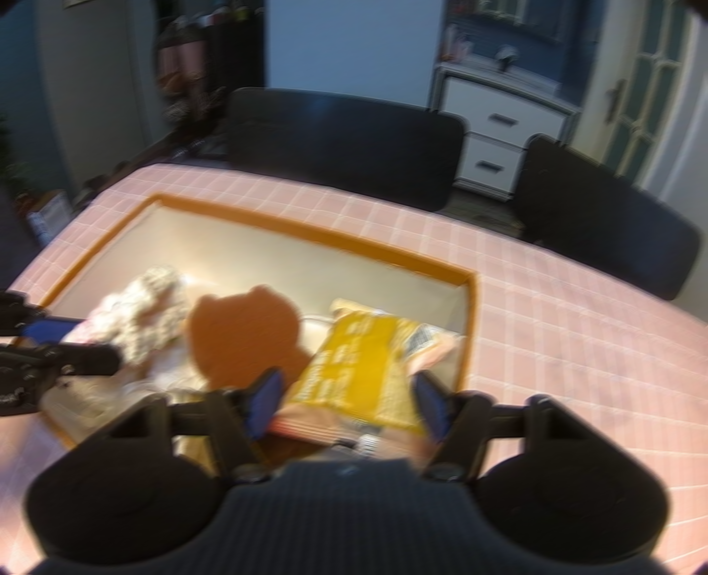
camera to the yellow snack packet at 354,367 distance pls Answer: 151 mm
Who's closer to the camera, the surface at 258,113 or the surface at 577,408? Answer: The surface at 577,408
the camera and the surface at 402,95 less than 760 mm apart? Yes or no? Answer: No
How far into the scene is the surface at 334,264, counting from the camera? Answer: 255 mm
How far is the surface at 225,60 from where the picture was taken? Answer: 2077 mm
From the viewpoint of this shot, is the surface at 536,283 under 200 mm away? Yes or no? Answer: No
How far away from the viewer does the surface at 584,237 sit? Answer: 420 mm
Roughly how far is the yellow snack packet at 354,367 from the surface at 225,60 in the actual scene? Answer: 2982 mm
